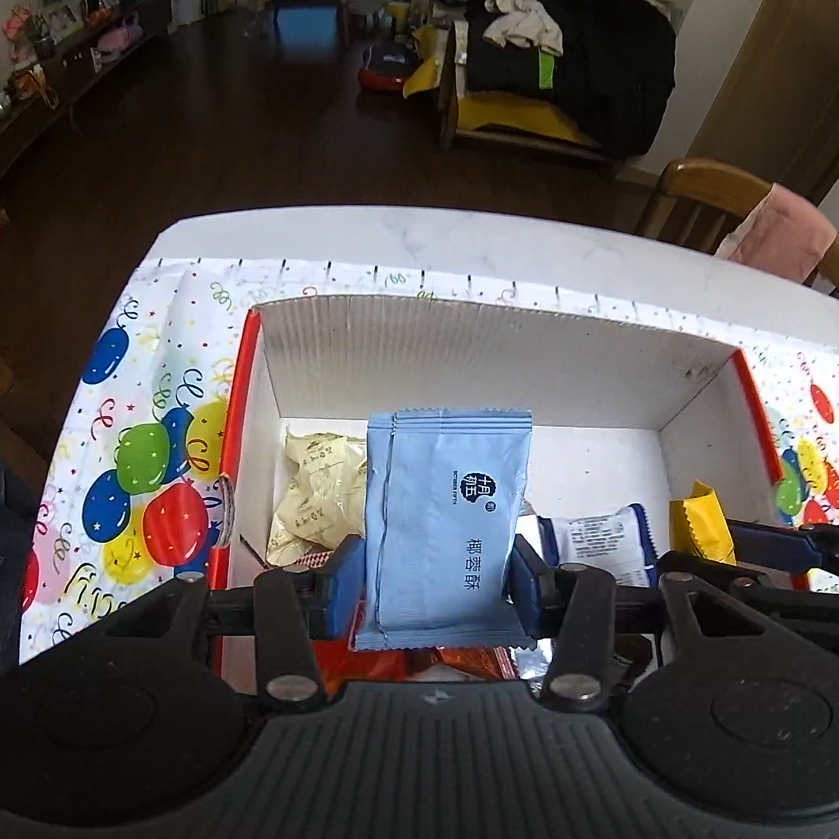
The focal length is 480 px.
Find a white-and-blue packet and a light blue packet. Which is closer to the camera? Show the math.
White-and-blue packet: at (601, 539), depth: about 28.0 cm
Light blue packet: at (450, 517), depth: about 14.4 cm
Compare the depths: 14.4 < 28.0
Closer to the camera: light blue packet
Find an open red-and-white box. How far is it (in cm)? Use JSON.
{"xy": [492, 343], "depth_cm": 25.4}
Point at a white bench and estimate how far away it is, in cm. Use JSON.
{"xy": [440, 242], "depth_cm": 40.5}
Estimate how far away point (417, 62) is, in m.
1.93
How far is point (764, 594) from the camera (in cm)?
11.8
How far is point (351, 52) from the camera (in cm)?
225.0
